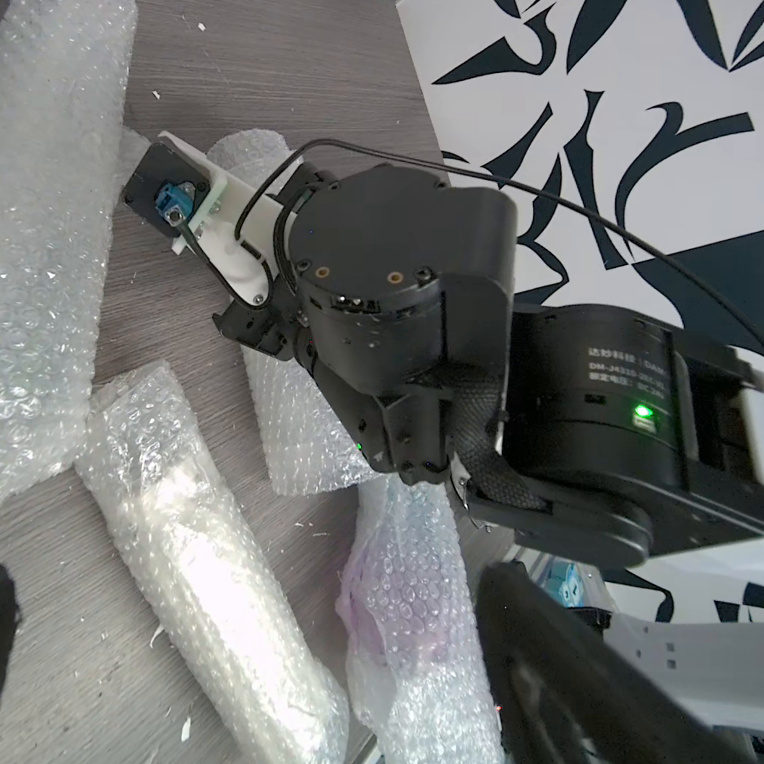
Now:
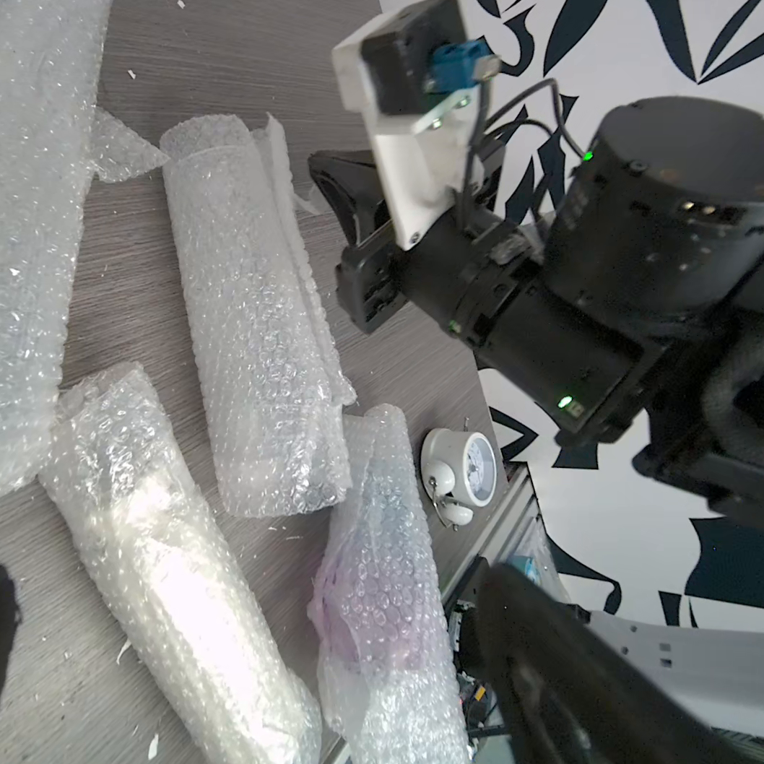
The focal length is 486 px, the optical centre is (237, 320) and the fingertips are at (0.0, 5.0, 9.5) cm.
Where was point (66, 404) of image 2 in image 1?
[100, 400]
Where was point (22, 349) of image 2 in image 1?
[58, 344]
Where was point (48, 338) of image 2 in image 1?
[81, 335]
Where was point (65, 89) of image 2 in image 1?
[94, 111]
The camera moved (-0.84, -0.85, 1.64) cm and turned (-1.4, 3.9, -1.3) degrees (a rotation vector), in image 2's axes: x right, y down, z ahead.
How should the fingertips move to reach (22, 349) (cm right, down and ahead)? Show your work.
In image 1: (58, 344)
Lens distortion: small
Without the rotation = (58, 344) rotated by (1.4, -3.9, 1.3) degrees = (19, 328)
Shift in y = 328 - 349 = -21 px
Pixels from centre = 328 - 320 = 8 px
Depth = (focal length * move down - pixels from centre * move ahead) / shift = (486 * (-0.85) - 8 * 1.64) / (-21) = (-413.1 - 13.12) / (-21) = -426.22 / (-21) = 20.3 cm
Right of the camera ≈ -9.1 cm
Down from the camera ≈ 1.1 cm
Offset = (right, down, depth) - fingertips = (-9.1, 1.1, 20.3) - (0.0, 5.0, 9.5) = (-9.1, -3.9, 10.8) cm
Between the fingers? no
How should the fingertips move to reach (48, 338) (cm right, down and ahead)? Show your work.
In image 1: (81, 335)
Lens distortion: small
Without the rotation = (81, 335) rotated by (1.4, -3.9, 1.3) degrees = (44, 319)
Shift in y = 319 - 338 = -19 px
Pixels from centre = 319 - 320 = -1 px
Depth = (focal length * move down - pixels from centre * move ahead) / shift = (486 * (-0.85) - (-1) * 1.64) / (-19) = (-413.1 - (-1.64)) / (-19) = -411.46 / (-19) = 21.7 cm
Right of the camera = (x - centre x) * depth / focal length = (48 - 237) * 21.7 / 486 = -8.4 cm
Down from the camera = (y - centre y) * depth / focal length = (338 - 320) * 21.7 / 486 = 0.8 cm
Offset = (right, down, depth) - fingertips = (-8.4, 0.8, 21.7) - (0.0, 5.0, 9.5) = (-8.4, -4.2, 12.2) cm
Between the fingers? no
